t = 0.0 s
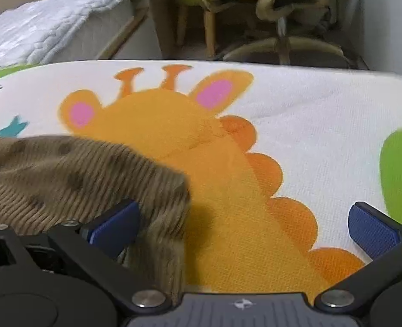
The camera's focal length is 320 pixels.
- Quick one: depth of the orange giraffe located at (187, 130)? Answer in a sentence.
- The orange giraffe located at (187, 130) appears at a camera distance of 22.7 centimeters.
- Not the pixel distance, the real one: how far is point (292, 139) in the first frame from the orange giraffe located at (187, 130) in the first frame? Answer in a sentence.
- The real-world distance between point (292, 139) in the first frame and the orange giraffe located at (187, 130) in the first frame is approximately 7.3 centimeters.
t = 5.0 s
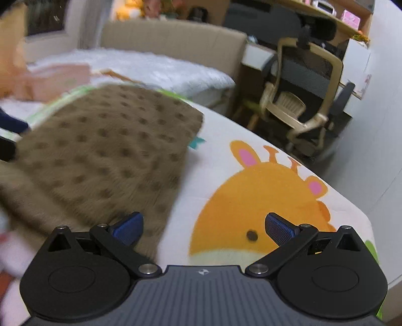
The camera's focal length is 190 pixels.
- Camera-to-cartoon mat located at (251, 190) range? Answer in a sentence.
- The range from the camera to the cartoon mat located at (251, 190) is 24.3 centimeters.
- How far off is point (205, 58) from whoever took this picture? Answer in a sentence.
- In camera coordinates, point (205, 58) has a depth of 112.9 centimeters.
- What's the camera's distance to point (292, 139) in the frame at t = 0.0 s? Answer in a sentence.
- Measured from the camera, point (292, 139) in the frame at t = 0.0 s is 20.0 centimeters away.
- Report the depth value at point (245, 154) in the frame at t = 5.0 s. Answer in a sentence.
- The camera's distance to point (245, 154) in the frame at t = 5.0 s comes out to 29.4 centimeters.
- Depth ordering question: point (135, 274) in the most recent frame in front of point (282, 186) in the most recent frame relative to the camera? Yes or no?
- yes
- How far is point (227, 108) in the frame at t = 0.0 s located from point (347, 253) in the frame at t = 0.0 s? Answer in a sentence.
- The vector from point (227, 108) in the frame at t = 0.0 s to point (347, 253) in the frame at t = 0.0 s has a length of 13.6 centimeters.
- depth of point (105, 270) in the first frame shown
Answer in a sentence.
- Seen from the camera, point (105, 270) in the first frame shown lies at a depth of 7.2 centimeters.
